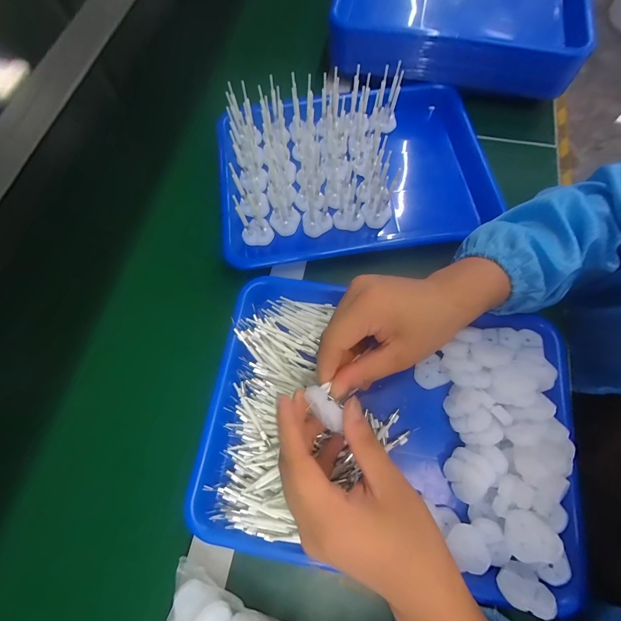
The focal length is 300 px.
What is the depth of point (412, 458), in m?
0.262
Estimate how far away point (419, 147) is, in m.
0.345
